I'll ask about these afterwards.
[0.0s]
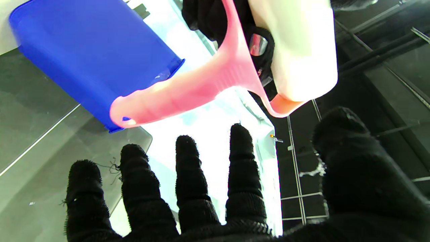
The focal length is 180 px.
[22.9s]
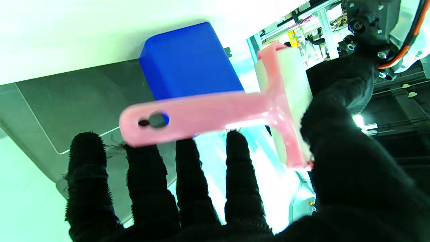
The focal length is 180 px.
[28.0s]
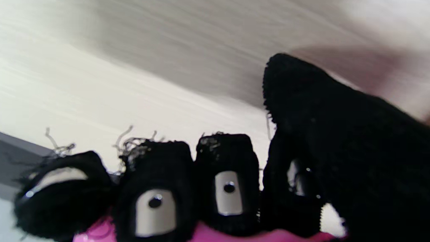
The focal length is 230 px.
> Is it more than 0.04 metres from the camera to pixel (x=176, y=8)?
Yep
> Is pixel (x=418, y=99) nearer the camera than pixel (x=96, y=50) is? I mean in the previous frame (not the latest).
Nope
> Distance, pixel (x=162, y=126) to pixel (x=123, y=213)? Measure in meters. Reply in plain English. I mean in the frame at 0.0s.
Straight-line distance, pixel (x=162, y=126) to pixel (x=123, y=213): 0.28 metres.
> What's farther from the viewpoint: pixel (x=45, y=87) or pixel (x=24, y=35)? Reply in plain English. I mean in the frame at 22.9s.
Out of pixel (x=45, y=87) and pixel (x=24, y=35), the one further from the camera is pixel (x=45, y=87).
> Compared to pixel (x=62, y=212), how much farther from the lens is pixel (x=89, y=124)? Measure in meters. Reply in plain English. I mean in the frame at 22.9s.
From the viewpoint, pixel (x=89, y=124) is farther than pixel (x=62, y=212) by approximately 0.08 metres.
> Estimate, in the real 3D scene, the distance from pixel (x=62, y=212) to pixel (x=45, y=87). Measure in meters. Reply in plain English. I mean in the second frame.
Straight-line distance, pixel (x=62, y=212) to pixel (x=45, y=87): 0.28 metres.
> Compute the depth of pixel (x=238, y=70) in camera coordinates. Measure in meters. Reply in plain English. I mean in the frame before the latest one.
The depth of pixel (x=238, y=70) is 1.05 metres.
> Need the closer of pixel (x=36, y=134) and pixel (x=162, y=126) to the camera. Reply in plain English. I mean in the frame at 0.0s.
For pixel (x=36, y=134) versus pixel (x=162, y=126), closer to the camera is pixel (x=36, y=134).
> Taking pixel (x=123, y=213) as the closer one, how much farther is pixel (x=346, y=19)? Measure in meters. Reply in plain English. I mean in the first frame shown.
Seen from the camera, pixel (x=346, y=19) lies further off than pixel (x=123, y=213) by about 3.22 metres.
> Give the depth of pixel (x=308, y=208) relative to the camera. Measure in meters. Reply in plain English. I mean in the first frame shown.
The camera sees pixel (x=308, y=208) at a depth of 2.45 metres.
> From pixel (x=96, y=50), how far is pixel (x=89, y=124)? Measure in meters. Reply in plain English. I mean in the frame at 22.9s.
As the crow flies, pixel (x=96, y=50) to pixel (x=89, y=124) is 0.19 metres.
